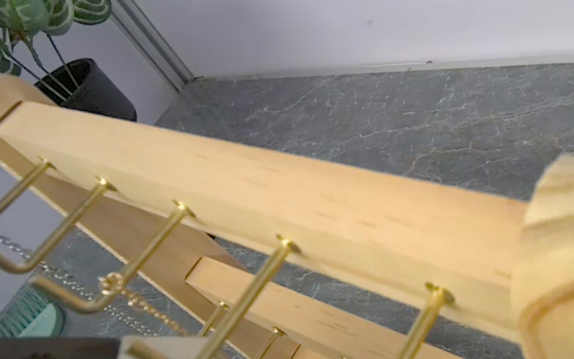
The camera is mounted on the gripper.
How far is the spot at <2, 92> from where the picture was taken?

Roughly 22.1 cm from the viewpoint.

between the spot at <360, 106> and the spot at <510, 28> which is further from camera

The spot at <360, 106>.

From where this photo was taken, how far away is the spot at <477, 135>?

The depth is 49.1 cm.

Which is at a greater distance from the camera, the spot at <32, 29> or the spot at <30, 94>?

The more distant is the spot at <32, 29>.

